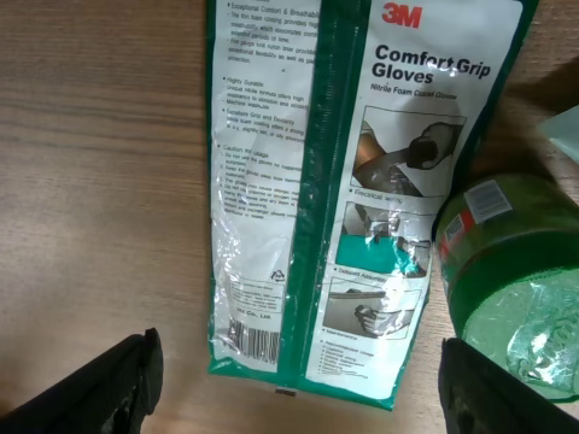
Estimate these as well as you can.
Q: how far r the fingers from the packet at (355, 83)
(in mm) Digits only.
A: 126
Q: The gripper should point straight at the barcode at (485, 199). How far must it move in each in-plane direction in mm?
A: right: 85, then up: 6
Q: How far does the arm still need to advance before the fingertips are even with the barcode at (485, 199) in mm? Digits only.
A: 88
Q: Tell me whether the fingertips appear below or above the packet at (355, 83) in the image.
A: below
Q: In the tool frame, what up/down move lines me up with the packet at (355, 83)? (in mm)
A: up: 52
